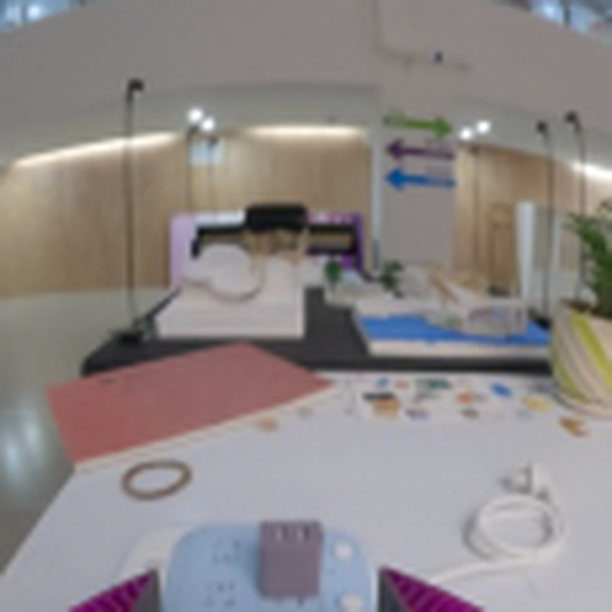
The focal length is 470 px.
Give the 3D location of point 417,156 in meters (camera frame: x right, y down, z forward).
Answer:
(0.898, -1.231, 3.556)

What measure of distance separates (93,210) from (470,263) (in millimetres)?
4806

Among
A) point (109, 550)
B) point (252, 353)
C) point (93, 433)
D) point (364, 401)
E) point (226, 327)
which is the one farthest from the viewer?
point (226, 327)

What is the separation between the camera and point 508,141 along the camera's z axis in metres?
4.895

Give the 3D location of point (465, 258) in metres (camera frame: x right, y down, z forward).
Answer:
(2.070, -0.690, 5.825)

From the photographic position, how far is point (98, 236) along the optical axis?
536.1cm

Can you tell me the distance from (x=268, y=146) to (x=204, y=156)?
752 mm

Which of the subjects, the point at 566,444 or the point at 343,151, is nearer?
the point at 566,444

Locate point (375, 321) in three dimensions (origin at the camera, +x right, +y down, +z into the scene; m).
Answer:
(0.160, 0.033, 1.068)

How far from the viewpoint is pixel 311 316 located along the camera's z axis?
3.997 ft

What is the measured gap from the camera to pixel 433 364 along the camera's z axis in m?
0.887

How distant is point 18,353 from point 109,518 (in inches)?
140.43

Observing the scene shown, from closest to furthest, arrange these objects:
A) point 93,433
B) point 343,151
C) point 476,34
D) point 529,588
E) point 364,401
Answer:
1. point 529,588
2. point 93,433
3. point 364,401
4. point 476,34
5. point 343,151

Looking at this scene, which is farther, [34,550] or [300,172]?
[300,172]

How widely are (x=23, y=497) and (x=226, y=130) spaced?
443.0 cm

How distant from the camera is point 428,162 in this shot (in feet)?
11.705

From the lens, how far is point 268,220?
13.173ft

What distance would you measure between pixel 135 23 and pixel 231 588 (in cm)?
412.2

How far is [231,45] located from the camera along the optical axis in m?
3.279

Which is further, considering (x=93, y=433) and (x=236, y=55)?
(x=236, y=55)

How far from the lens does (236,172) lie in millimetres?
5335

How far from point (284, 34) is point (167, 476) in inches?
145.69

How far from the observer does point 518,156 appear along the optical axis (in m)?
5.532
